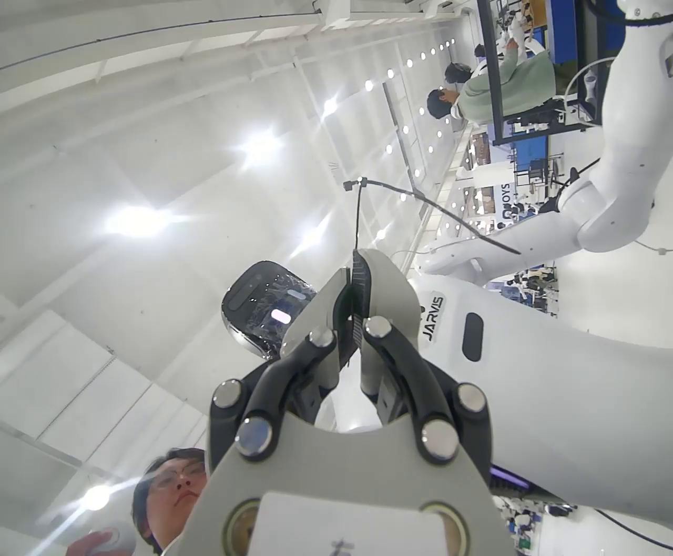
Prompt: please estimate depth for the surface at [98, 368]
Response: Roughly 3.73 m.

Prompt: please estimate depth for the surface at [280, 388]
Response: Roughly 0.07 m.

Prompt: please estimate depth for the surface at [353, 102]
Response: Roughly 5.36 m.

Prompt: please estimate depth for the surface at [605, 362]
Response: Roughly 0.30 m.

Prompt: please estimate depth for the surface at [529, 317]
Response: Roughly 0.35 m.

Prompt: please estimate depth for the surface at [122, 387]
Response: Roughly 3.96 m.

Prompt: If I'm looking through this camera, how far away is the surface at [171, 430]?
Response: Roughly 4.27 m.

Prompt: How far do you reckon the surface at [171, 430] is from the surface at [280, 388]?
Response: Roughly 6.03 m.

